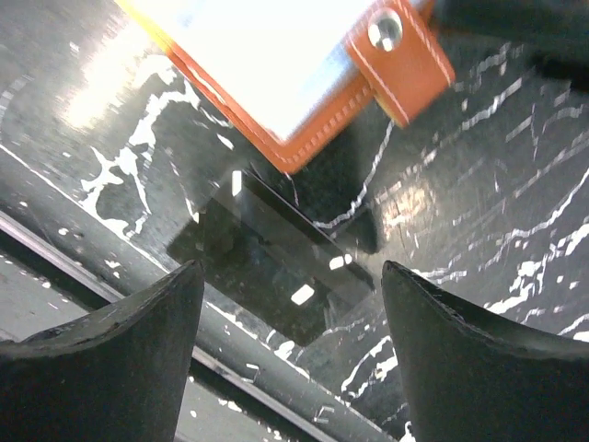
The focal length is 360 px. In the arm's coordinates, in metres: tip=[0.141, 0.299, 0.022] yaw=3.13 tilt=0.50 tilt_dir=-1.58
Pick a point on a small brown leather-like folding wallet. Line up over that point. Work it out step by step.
Small brown leather-like folding wallet: at (291, 69)
Going straight down, the gripper lands at: (294, 257)
Error right in the image: about 0.001 m
Error up in the image: about 0.076 m
Image right, in the arm's axes = (cos(yaw), sin(yaw)) = (cos(3.13), sin(3.13)) = (-1.000, 0.012)
Image up, in the arm's axes = (-sin(yaw), cos(yaw)) = (-0.012, -1.000)
Move = error right * image right + error up * image up = 0.001 * (-1.000, 0.012) + 0.076 * (-0.012, -1.000) = (-0.002, -0.076) m
Goal = tip + move = (0.141, 0.299) + (-0.002, -0.076) = (0.139, 0.223) m
Length of the move = sqrt((-0.002)^2 + (-0.076)^2) = 0.076 m
Already lined up (within 0.02 m)? 0.076 >= 0.02, so no
